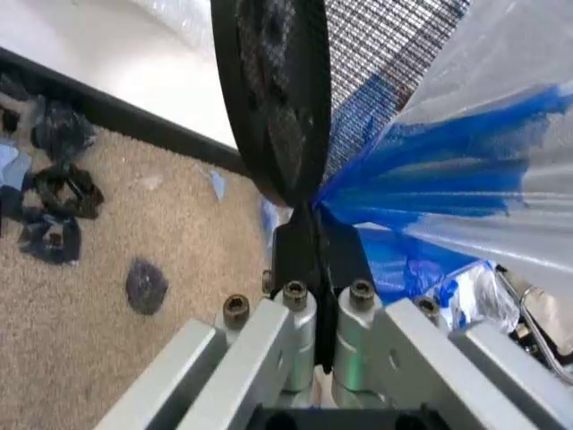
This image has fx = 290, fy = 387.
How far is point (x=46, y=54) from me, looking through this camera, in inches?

13.6 inches.

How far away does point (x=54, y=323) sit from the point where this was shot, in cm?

31.5 centimeters.

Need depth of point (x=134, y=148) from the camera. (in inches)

18.7 inches.

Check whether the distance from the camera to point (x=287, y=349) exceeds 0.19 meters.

No.

